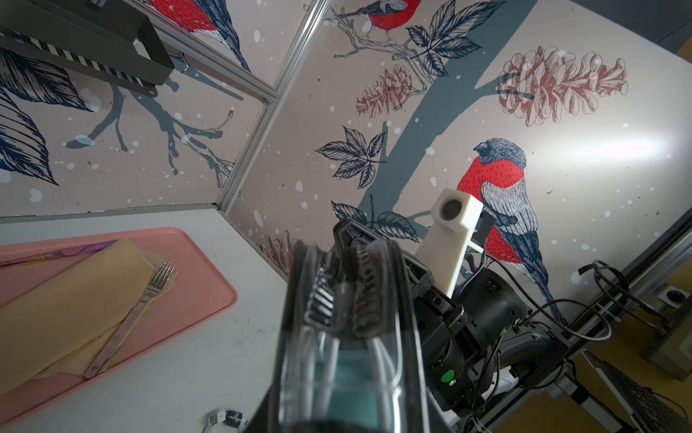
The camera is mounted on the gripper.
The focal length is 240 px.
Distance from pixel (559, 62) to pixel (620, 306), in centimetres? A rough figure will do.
Approximately 51 centimetres
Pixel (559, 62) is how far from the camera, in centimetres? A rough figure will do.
Approximately 54 centimetres
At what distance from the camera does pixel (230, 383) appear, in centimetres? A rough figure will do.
Approximately 44 centimetres
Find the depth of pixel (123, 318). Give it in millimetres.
Approximately 410 millimetres
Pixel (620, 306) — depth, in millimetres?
Approximately 506 millimetres
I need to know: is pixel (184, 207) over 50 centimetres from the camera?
Yes
